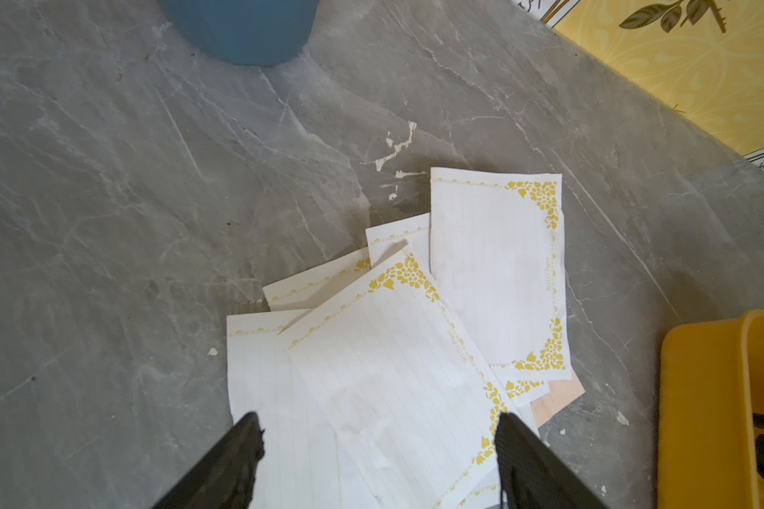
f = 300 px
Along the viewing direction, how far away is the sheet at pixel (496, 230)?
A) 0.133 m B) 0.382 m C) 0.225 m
C

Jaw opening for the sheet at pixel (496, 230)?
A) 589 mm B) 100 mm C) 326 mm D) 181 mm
B

